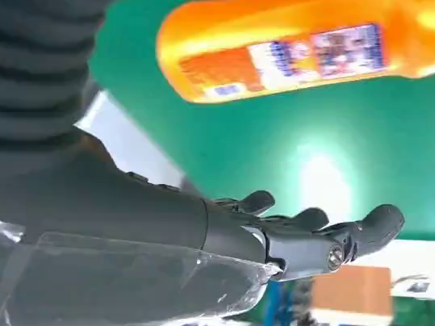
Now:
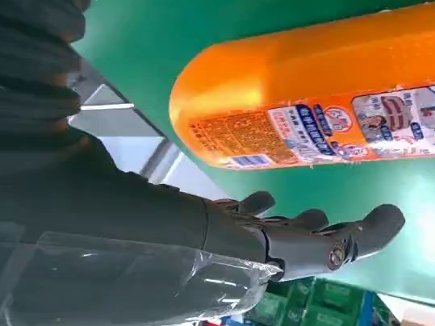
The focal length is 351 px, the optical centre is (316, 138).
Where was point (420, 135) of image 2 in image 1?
[351, 60]
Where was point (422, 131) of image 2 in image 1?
[352, 56]
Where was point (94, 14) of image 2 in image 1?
out of view
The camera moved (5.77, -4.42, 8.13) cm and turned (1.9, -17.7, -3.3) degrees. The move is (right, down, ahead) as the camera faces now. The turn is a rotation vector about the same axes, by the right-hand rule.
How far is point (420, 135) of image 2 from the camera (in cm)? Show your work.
In image 1: (351, 60)
Lens distortion: small
With the camera's turn undone = (351, 60) rotated by (-1.9, 17.7, 3.3) degrees = (472, 72)
Disparity in y = 72 - 135 = -63 px
Pixels from centre = 72 - 138 = -66 px
Depth = (focal length * move down - pixels from centre * move ahead) / disparity = (351 * (-4.42) - (-66) * 8.13) / (-63) = (-1551.42 - (-536.58)) / (-63) = -1014.84 / (-63) = 16.1 cm
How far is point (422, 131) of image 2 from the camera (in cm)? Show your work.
In image 1: (352, 56)
Lens distortion: small
With the camera's turn undone = (352, 56) rotated by (-1.9, 17.7, 3.3) degrees = (473, 67)
Disparity in y = 67 - 131 = -64 px
Pixels from centre = 67 - 138 = -71 px
Depth = (focal length * move down - pixels from centre * move ahead) / disparity = (351 * (-4.42) - (-71) * 8.13) / (-64) = (-1551.42 - (-577.23)) / (-64) = -974.19 / (-64) = 15.2 cm
